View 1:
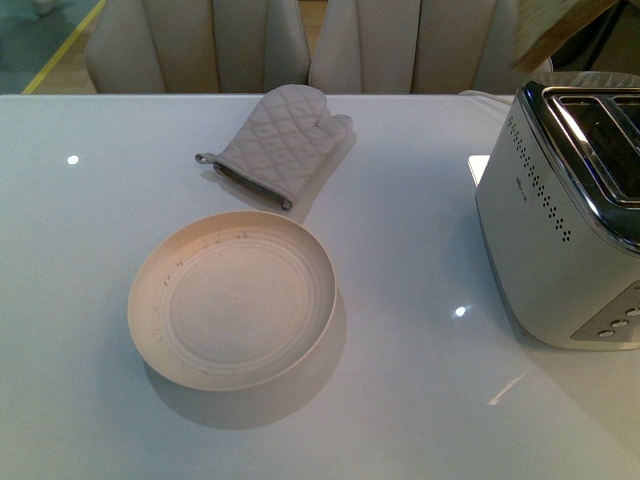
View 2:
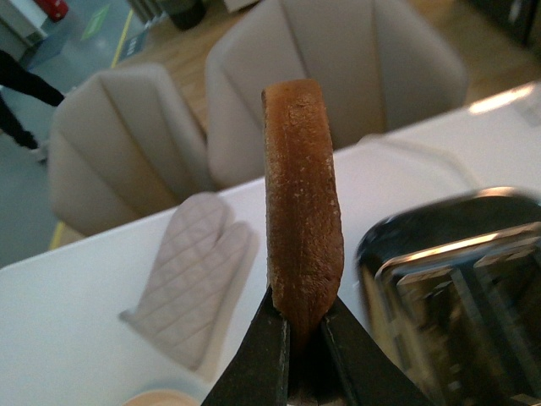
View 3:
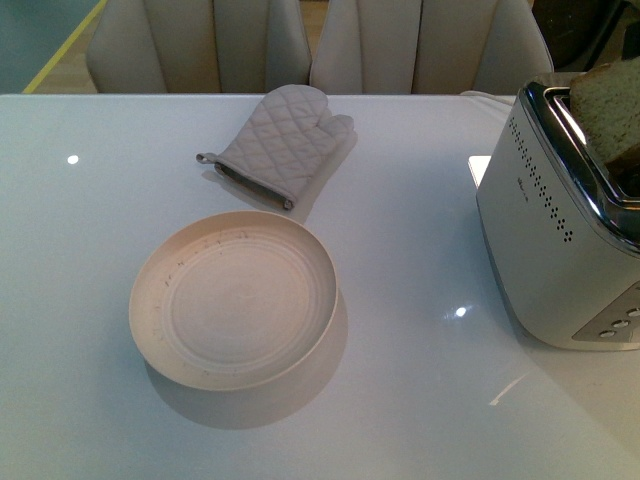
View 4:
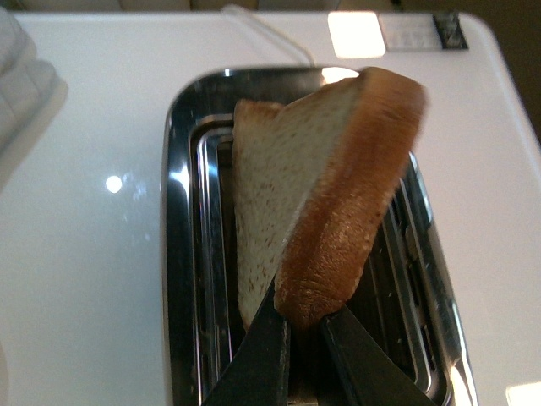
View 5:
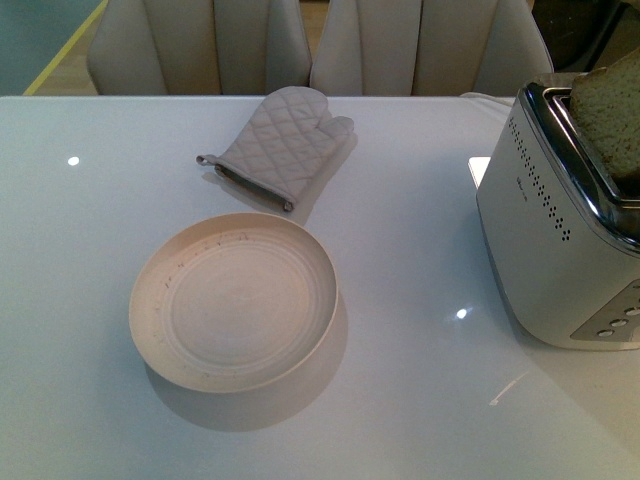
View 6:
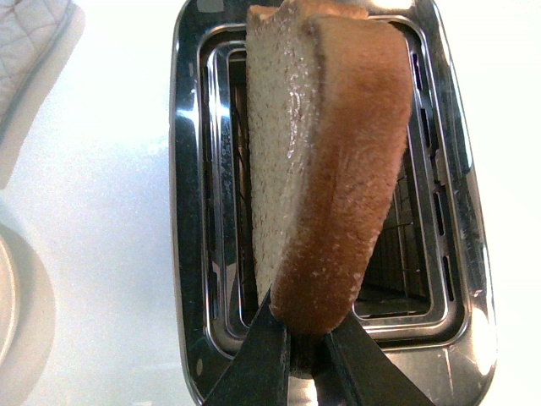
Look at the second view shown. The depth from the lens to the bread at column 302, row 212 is 84 mm.
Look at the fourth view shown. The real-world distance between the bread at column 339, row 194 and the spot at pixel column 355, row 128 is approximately 17 mm.
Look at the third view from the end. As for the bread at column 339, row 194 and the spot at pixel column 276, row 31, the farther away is the spot at pixel column 276, row 31.
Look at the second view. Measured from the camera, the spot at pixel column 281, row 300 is 80 mm away.
